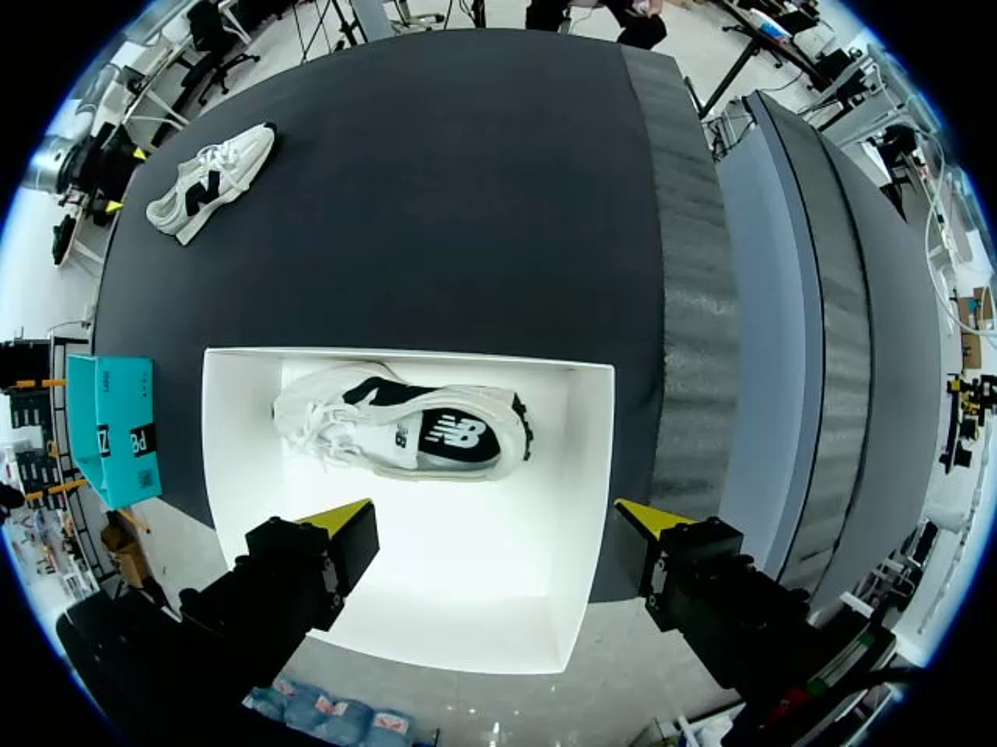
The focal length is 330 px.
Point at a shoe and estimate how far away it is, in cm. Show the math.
Position in the image: (351, 416)
Endpoints: (391, 477), (410, 385)
Size in the image = √((410 − 391)² + (477 − 385)²) = 94 px
Real size ≈ 8.9 cm
Depth = focal length × real size ÷ size in the image = 330 × 8.9 ÷ 94 = 31.2 cm
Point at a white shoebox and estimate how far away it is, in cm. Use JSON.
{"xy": [475, 584], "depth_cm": 36.6}
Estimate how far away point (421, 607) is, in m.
0.336
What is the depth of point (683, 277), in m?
0.356
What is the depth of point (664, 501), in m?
0.363
